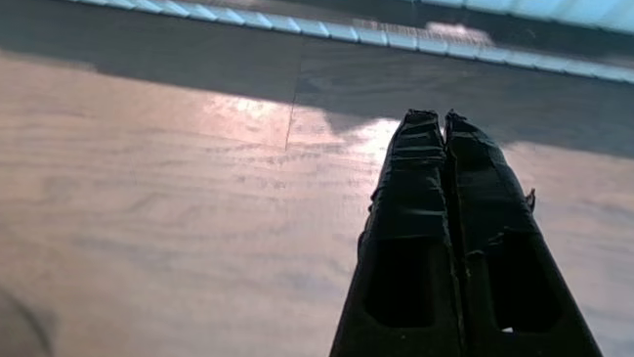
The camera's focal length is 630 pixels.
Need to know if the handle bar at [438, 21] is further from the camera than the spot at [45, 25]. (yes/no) No
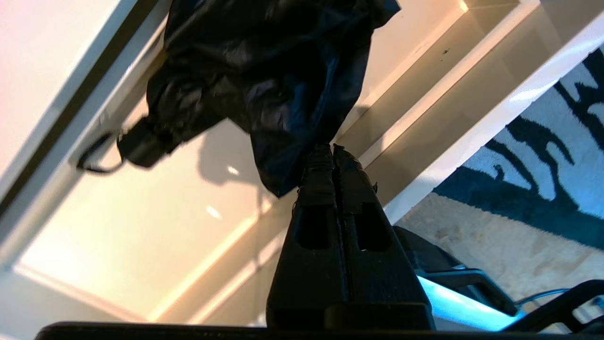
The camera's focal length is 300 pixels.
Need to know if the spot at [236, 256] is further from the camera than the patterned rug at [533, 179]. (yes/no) No
